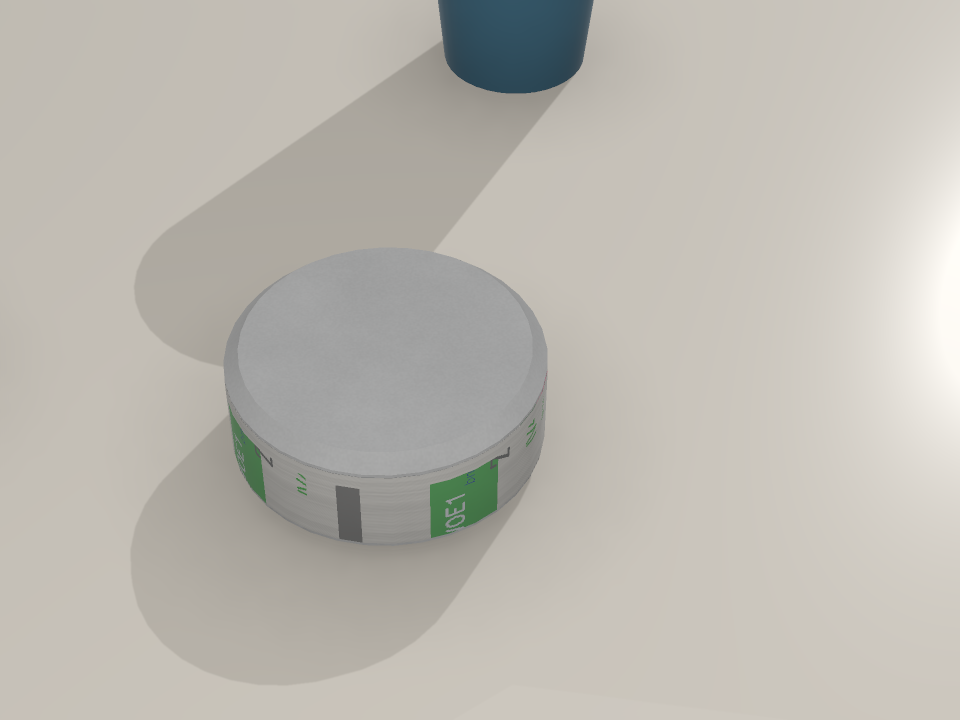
Check whether the width of the can at (386, 395) is under 10 cm.
Yes.
